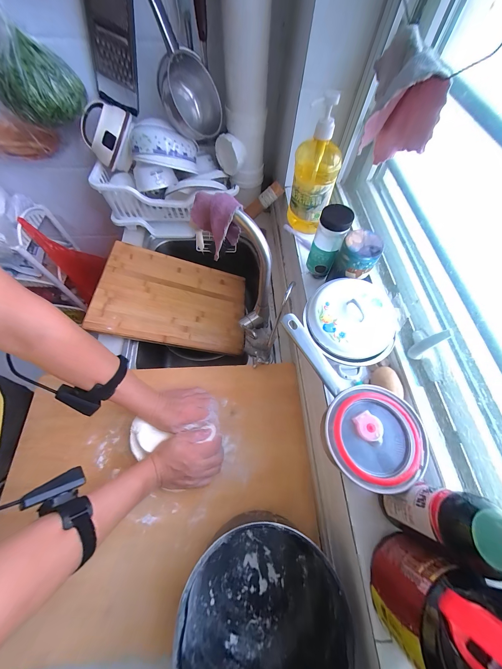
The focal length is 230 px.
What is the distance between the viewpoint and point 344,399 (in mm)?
345

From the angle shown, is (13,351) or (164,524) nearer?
(13,351)

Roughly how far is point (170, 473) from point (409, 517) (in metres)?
0.381

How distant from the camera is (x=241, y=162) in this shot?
2.467 feet

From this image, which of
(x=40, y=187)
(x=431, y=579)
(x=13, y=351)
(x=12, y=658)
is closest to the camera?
(x=431, y=579)

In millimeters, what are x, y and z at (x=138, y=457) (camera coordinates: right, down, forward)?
(-227, 248, 468)

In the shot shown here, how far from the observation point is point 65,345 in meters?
0.322

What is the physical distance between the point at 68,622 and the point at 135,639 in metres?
0.118

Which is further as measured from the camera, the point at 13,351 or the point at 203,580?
the point at 203,580

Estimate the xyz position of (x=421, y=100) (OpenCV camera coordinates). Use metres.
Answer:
(0.227, -0.311, 0.307)

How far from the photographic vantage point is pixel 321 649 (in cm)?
35.1

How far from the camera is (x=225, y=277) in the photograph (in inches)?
34.08

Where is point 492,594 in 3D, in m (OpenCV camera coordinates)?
(0.225, 0.242, 0.215)

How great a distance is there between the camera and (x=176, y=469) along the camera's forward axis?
434 millimetres

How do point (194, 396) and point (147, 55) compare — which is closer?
point (194, 396)

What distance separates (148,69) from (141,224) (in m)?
0.395

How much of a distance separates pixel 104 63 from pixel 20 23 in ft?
0.559

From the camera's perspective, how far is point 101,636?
39.5 centimetres

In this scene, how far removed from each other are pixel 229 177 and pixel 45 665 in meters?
1.164

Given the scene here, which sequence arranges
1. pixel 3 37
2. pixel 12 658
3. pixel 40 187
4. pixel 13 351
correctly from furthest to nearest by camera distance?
pixel 40 187 > pixel 3 37 > pixel 12 658 > pixel 13 351

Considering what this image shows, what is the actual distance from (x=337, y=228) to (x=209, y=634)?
0.732 meters

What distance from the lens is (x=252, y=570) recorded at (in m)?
0.434

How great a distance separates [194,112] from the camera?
0.652 meters
